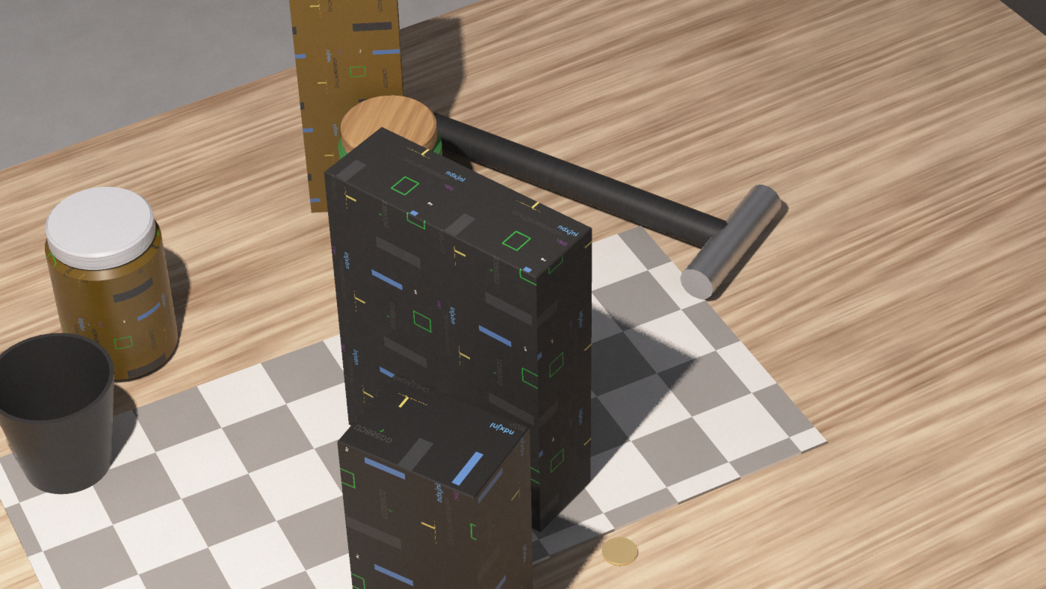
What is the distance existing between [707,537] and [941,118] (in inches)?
19.12

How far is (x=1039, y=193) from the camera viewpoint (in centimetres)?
172.6

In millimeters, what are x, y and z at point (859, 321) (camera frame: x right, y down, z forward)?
(243, 20, 1625)

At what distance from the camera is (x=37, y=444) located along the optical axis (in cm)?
146.5

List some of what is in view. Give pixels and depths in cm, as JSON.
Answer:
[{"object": "box", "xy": [465, 300], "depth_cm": 138.2}, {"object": "cup", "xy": [54, 392], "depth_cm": 153.0}]

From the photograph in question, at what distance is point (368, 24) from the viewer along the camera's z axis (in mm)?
1607

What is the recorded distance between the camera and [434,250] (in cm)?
137.3

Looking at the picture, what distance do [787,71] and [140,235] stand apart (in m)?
0.591

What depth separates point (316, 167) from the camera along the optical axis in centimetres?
169.2

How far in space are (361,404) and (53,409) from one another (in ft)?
0.692

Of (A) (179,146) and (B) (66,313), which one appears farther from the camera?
(A) (179,146)

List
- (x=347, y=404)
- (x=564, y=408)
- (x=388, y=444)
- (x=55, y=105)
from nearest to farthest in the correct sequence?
(x=388, y=444) < (x=564, y=408) < (x=347, y=404) < (x=55, y=105)

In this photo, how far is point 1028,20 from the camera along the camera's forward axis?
1888mm

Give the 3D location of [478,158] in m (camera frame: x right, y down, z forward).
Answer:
(-0.034, -0.105, 1.744)

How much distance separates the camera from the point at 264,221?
67.59 inches

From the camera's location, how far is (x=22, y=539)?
4.862 feet

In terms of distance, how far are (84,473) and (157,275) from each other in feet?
0.483

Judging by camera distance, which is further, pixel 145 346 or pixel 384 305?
pixel 145 346
